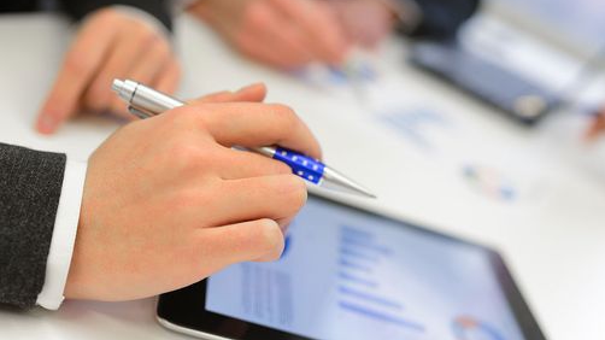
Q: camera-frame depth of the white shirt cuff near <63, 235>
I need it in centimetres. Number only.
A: 49.7
